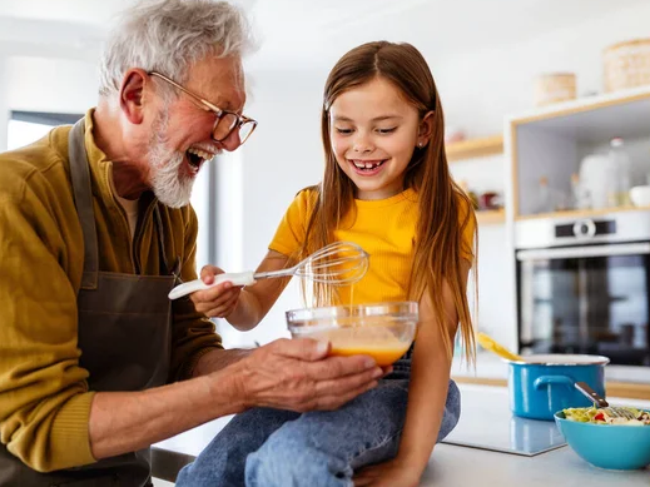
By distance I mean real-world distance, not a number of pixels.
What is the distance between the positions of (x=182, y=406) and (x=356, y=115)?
0.65 m

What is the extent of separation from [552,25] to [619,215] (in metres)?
1.19

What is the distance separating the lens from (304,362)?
1.01 m

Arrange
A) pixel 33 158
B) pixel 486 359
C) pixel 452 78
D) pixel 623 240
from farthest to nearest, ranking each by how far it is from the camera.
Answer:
pixel 452 78
pixel 486 359
pixel 623 240
pixel 33 158

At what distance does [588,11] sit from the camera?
3.45 m

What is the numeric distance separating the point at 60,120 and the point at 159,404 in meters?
3.90

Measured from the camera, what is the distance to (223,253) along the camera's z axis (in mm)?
4965

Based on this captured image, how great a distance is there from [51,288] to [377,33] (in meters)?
3.10

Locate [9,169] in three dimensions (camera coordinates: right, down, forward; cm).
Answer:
(-51, -12, 114)

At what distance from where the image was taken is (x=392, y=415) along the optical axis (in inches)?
43.8

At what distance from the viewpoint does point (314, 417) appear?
102 centimetres

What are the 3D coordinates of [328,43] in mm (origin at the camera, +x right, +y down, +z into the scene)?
(21, -1145, 4037)

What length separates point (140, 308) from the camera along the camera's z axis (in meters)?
1.33

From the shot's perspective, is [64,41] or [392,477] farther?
[64,41]

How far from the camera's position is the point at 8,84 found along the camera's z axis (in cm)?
411

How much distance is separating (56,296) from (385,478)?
0.58 metres

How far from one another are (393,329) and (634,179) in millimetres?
2715

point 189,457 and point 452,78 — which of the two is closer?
point 189,457

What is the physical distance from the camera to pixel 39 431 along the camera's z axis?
103 cm

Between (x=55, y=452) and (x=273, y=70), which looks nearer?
(x=55, y=452)

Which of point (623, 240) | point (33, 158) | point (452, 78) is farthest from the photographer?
point (452, 78)

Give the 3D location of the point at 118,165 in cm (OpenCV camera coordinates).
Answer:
(-40, -15, 137)

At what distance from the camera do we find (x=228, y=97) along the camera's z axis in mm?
1365
